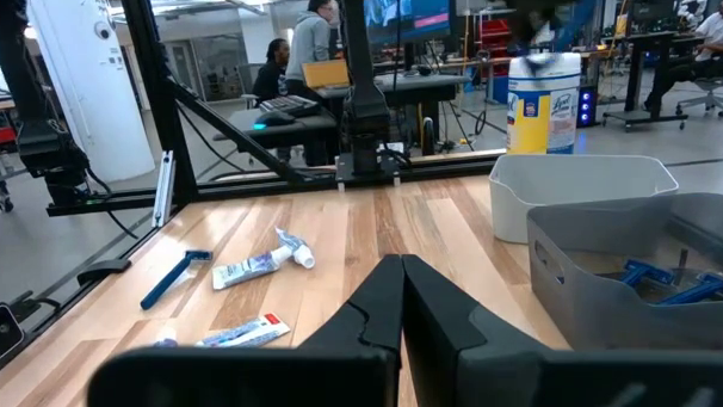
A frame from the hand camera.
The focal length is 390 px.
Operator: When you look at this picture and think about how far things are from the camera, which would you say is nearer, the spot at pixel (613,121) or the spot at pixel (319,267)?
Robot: the spot at pixel (319,267)
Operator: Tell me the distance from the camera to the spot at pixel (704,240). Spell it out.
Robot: thirty-nine centimetres
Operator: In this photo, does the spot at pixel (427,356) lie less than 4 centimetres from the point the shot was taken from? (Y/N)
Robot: N
